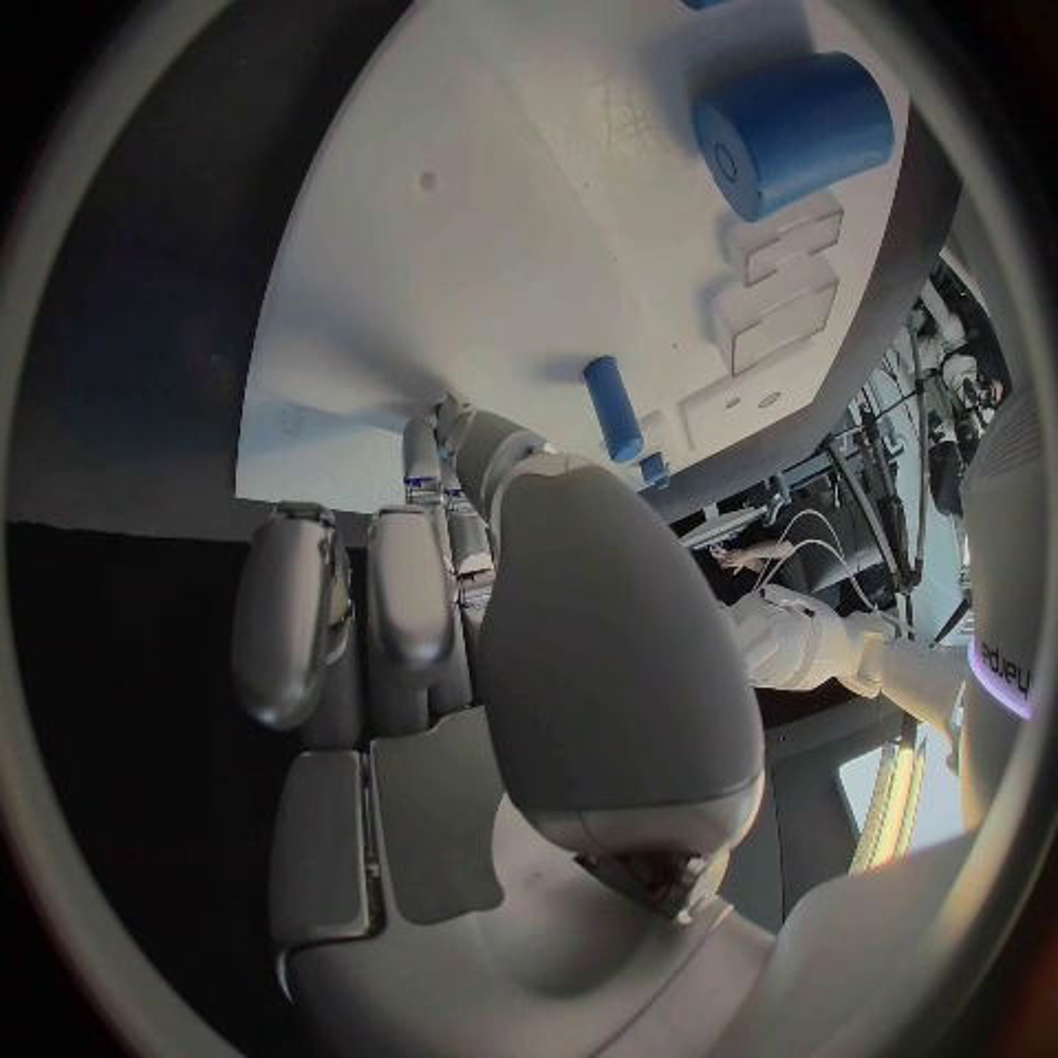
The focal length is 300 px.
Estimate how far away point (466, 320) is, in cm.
10.2
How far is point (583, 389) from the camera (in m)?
0.157
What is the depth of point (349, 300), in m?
0.079
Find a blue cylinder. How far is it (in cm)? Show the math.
Position in the image: (611, 402)
Endpoints: (596, 359), (630, 459)
Apparent size = √((630 - 596)² + (459 - 359)²) = 106 px
True size ≈ 4.2 cm
Distance = focal length × true size / apparent size = 300 × 4.2 / 106 = 11.9 cm
